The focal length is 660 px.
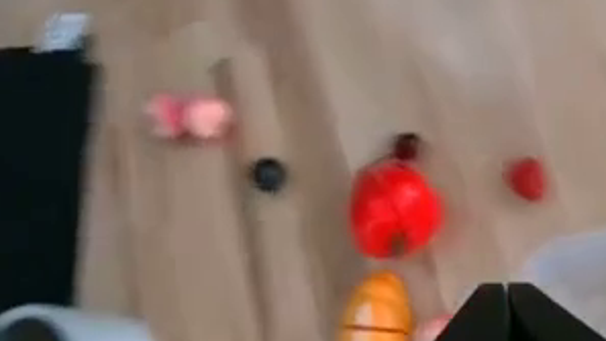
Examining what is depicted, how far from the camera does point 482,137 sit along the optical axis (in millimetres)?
433

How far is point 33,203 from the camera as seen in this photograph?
0.573 meters

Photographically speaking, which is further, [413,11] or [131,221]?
[131,221]

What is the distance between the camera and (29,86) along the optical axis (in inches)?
23.75

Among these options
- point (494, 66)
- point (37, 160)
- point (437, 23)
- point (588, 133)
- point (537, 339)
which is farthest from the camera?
point (37, 160)

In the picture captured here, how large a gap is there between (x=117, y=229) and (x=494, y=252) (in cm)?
29.2

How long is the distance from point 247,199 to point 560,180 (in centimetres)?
22.4

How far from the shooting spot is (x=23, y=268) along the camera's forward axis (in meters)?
0.558

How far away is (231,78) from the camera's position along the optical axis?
0.538 metres

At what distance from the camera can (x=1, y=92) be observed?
0.607 meters

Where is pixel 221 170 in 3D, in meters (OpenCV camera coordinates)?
(-0.057, 0.000, 0.518)

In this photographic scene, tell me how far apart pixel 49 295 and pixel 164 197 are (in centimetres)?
11.1

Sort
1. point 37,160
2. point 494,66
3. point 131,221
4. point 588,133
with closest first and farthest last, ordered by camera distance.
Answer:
point 588,133 < point 494,66 < point 131,221 < point 37,160

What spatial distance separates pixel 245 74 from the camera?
1.747ft

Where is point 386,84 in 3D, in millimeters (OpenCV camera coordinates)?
(61, -61, 476)

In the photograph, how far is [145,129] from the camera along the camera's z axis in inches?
22.04

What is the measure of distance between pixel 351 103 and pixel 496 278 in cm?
16.6

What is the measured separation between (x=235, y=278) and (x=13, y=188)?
0.209 meters

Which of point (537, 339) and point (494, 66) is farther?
point (494, 66)

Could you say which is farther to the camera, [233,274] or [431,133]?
[233,274]

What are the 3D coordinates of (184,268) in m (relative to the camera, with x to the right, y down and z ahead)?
(-0.082, 0.071, 0.508)

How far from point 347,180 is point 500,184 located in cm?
10.8

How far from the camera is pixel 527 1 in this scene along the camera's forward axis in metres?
0.445
